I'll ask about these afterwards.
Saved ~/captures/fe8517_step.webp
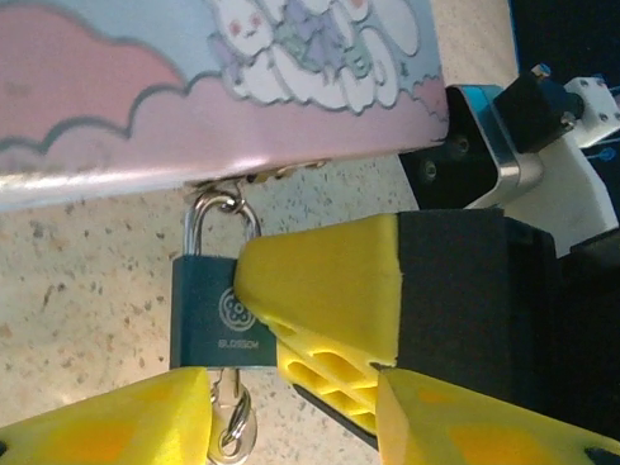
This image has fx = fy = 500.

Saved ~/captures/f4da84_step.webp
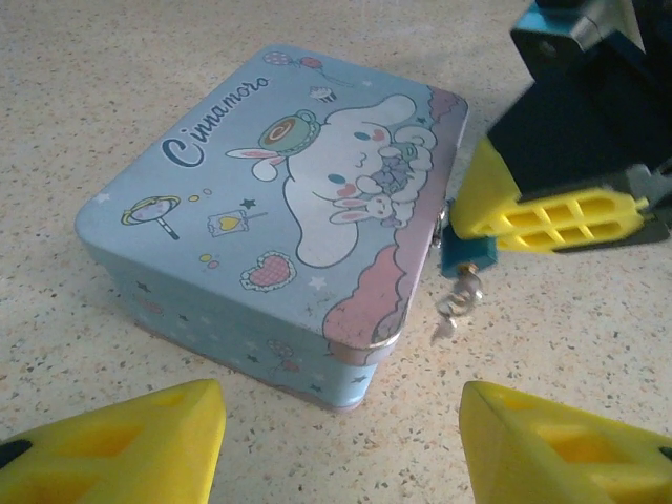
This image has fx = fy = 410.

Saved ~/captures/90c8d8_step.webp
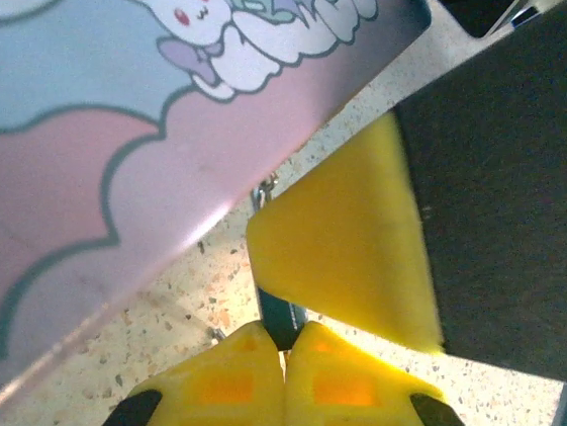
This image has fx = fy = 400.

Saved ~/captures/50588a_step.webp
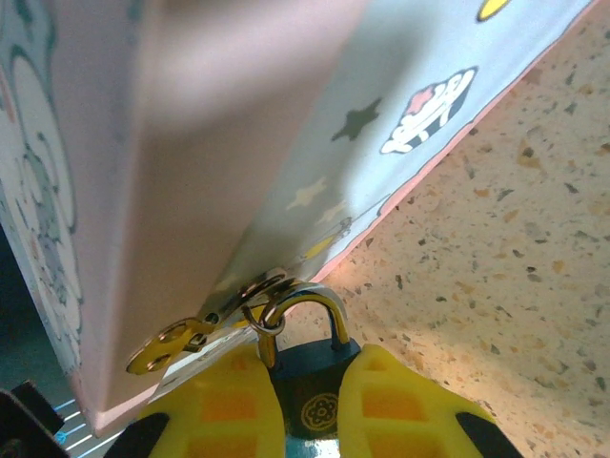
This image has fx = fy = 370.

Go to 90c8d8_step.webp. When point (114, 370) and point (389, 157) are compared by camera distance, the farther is point (114, 370).
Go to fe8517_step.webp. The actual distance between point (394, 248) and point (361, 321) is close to 1.8 centimeters.
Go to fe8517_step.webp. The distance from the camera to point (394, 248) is 11.4 centimeters.
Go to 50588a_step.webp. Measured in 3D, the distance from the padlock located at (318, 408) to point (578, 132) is 7.8 centimeters.
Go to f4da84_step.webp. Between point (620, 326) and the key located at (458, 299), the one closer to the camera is the key located at (458, 299).
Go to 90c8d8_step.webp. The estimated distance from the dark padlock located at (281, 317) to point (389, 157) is 4.5 centimeters.
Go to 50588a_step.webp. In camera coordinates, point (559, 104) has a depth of 6.6 centimeters.
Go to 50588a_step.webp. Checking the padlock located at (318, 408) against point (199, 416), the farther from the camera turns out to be the padlock located at (318, 408).
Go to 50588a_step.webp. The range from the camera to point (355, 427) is 6.0 centimeters.
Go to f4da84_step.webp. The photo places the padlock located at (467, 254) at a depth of 17.4 centimeters.
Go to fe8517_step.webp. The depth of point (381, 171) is 29.9 centimeters.
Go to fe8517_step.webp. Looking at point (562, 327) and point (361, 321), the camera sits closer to point (361, 321).
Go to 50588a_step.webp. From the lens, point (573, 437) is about 8.2 centimeters away.
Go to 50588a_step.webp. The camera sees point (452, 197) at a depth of 8.6 centimeters.
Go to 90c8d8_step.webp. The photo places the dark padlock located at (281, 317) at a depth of 8.9 centimeters.
